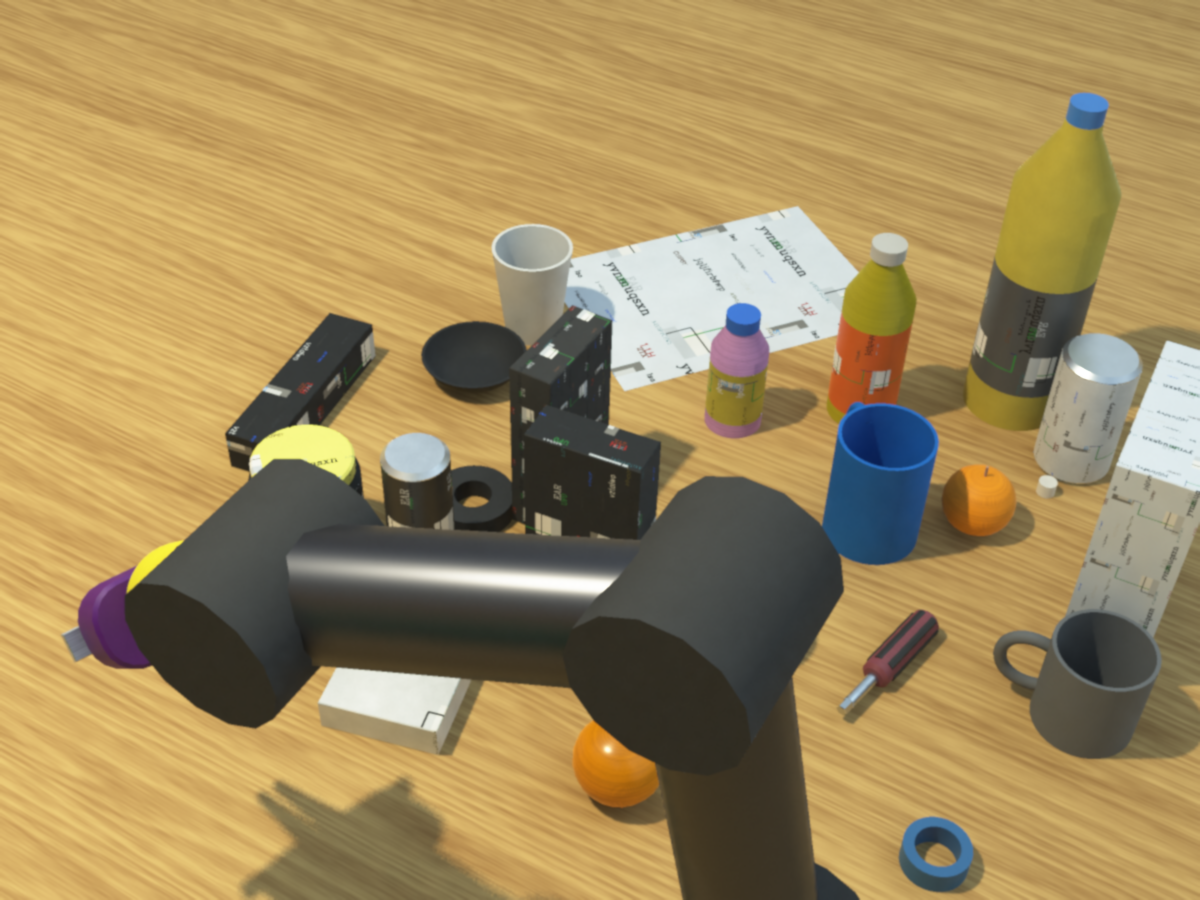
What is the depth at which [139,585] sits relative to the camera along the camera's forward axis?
727 mm

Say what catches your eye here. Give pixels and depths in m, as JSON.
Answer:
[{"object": "mug", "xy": [874, 495], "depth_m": 1.233}]

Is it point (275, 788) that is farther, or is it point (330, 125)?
point (330, 125)

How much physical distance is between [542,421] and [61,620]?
0.419 m

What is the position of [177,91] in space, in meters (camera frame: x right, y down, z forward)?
(-0.494, -0.419, 1.820)

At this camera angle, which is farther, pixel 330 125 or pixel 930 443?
pixel 330 125

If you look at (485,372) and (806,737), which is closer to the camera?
(806,737)

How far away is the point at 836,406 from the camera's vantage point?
140.5cm

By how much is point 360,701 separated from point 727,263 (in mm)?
665

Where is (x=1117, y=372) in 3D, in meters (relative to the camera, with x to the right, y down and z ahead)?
(0.427, -0.064, 1.284)

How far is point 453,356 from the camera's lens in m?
1.464

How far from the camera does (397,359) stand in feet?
4.814

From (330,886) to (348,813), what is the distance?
0.192ft

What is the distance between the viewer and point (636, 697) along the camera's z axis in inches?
26.58

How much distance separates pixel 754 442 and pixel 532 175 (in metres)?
0.479

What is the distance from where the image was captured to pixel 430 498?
1176 mm

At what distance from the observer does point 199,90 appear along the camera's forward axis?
1.823 metres

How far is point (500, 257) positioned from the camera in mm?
1462
